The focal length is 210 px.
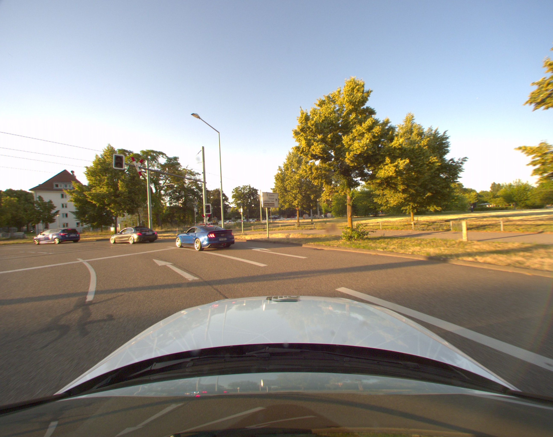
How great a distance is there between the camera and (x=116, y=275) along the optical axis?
248 inches

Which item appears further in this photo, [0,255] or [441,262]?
[0,255]

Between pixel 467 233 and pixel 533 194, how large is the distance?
8787cm

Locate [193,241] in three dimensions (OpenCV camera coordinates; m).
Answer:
(-4.86, 1.32, 11.53)

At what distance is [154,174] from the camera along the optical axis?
32.9 meters

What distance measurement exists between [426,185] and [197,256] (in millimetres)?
15883

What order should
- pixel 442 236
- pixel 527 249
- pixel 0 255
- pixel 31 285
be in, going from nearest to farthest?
pixel 31 285 < pixel 527 249 < pixel 442 236 < pixel 0 255

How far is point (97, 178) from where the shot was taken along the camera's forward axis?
2418cm

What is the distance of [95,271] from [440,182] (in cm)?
1973

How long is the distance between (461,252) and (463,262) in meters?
1.34

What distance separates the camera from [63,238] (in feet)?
69.7

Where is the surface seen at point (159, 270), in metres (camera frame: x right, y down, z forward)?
(-3.86, 1.68, 6.60)

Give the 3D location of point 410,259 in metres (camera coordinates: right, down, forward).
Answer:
(4.31, 1.37, 6.83)

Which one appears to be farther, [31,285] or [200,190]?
[200,190]

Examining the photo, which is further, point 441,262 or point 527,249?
point 527,249

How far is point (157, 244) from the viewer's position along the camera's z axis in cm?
1554

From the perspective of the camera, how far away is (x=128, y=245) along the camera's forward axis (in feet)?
52.2

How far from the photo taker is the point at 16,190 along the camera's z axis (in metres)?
79.6

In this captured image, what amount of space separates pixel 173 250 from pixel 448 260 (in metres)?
12.3

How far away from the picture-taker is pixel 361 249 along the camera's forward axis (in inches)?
350

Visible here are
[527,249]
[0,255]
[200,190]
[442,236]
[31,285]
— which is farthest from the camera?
[200,190]

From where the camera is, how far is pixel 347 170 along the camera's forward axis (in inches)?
482

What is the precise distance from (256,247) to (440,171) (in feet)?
47.1
